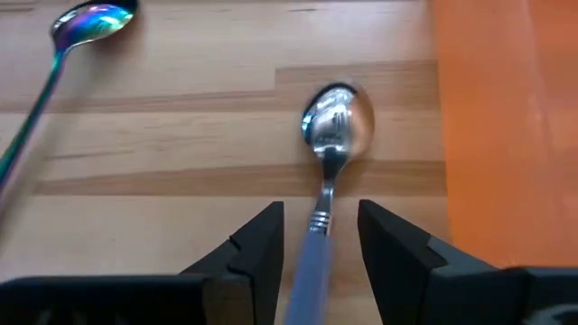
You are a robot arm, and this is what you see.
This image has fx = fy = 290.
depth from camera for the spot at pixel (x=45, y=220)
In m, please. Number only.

0.135

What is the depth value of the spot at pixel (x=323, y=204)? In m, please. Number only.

0.130

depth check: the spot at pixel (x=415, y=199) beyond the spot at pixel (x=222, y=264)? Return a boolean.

true

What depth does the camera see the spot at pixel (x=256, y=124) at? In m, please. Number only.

0.147

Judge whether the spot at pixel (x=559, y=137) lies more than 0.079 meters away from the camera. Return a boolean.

true

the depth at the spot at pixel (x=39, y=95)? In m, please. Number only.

0.153

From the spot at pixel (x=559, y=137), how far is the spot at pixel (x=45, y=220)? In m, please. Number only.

0.249

